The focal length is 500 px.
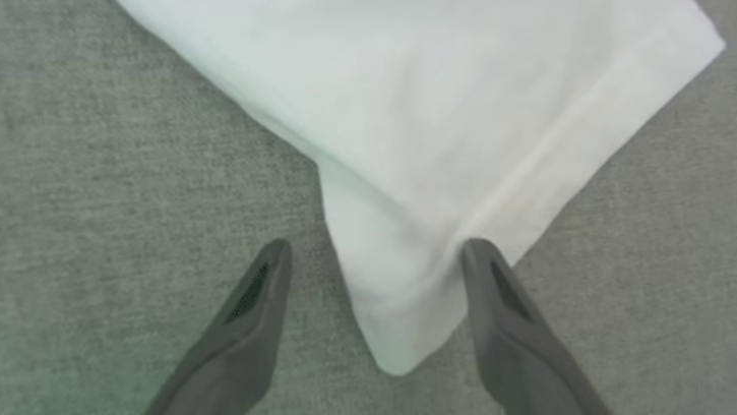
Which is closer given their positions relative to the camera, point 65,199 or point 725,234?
point 65,199

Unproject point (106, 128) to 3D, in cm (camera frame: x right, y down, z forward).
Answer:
(-5.2, -1.6, 9.8)

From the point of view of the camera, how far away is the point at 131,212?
0.320 feet

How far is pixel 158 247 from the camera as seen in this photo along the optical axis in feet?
0.321

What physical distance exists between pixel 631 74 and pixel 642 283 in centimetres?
5.8

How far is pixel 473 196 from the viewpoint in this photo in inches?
4.62

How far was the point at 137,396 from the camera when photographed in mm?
95

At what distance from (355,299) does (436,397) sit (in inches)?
1.28

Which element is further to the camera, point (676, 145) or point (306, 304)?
point (676, 145)

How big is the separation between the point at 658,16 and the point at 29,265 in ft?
0.532

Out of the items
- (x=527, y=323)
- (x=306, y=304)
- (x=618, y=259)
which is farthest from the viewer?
(x=618, y=259)

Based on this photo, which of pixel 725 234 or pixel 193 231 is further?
pixel 725 234

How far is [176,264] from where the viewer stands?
0.099m

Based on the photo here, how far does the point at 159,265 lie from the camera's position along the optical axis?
98 millimetres

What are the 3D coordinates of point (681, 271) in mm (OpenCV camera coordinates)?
(92, 19, 141)

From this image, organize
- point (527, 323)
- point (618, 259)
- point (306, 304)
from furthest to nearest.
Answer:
1. point (618, 259)
2. point (306, 304)
3. point (527, 323)

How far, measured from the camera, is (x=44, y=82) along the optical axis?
0.096 metres

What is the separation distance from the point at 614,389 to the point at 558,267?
0.130 ft

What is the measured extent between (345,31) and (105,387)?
88 mm

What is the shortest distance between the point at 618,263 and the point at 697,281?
0.031 meters

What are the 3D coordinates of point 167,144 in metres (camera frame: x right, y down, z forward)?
(-0.041, -0.013, 0.101)

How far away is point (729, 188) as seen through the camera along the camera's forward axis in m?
0.149

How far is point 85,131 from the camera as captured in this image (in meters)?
0.097
